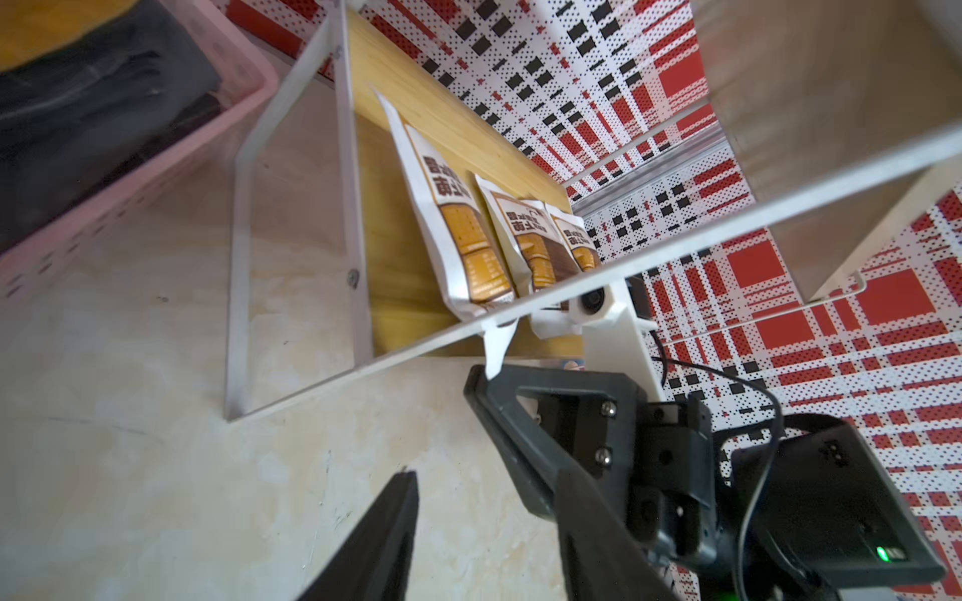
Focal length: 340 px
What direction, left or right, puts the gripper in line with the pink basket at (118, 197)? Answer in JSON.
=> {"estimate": "left"}
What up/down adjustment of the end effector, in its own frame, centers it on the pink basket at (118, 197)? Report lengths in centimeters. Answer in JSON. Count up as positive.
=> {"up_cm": 5.6}
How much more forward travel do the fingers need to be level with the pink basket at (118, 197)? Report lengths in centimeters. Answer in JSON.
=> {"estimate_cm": 9.5}
